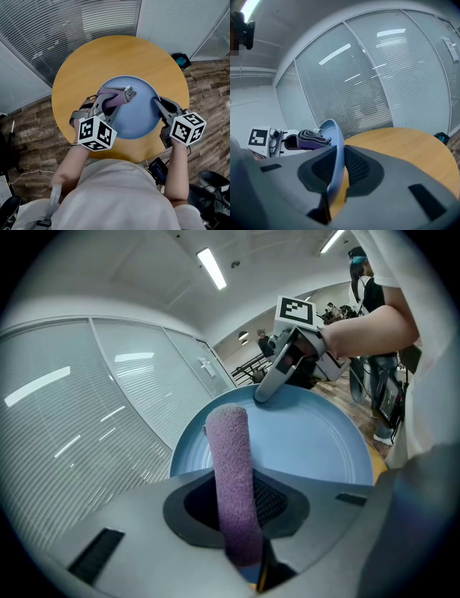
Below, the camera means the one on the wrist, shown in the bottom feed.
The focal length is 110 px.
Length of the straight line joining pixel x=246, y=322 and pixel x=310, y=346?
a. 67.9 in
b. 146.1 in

b

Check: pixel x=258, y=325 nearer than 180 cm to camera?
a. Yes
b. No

b

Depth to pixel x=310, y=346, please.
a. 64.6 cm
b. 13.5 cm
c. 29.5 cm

b

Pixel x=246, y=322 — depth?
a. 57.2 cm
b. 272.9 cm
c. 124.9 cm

b

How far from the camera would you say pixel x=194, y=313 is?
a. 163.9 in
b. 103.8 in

b

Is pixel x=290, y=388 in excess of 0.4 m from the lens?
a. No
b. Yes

a

